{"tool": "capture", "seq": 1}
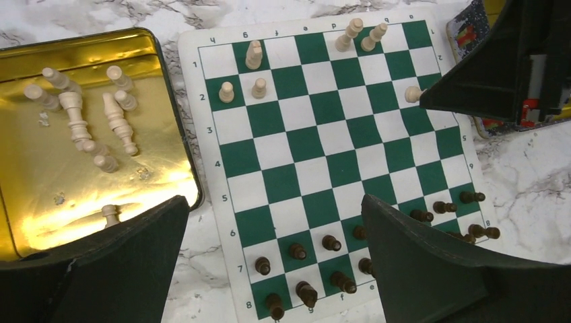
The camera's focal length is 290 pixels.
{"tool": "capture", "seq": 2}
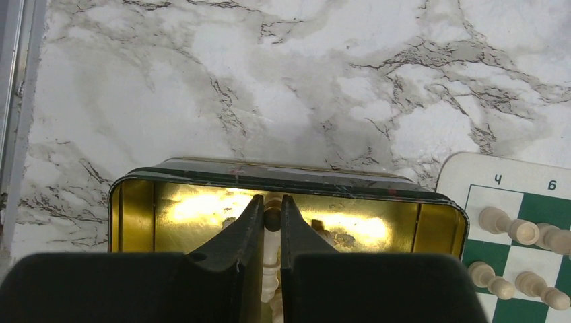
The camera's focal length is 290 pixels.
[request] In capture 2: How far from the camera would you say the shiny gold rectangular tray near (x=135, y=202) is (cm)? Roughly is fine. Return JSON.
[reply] {"estimate_cm": 17}
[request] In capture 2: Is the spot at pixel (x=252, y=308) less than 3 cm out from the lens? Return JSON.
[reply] {"estimate": false}
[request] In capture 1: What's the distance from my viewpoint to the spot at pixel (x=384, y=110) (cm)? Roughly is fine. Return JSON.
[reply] {"estimate_cm": 36}
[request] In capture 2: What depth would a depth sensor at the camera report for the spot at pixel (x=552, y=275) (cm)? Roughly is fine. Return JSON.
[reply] {"estimate_cm": 20}
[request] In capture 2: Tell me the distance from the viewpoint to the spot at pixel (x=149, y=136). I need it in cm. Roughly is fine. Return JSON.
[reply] {"estimate_cm": 19}
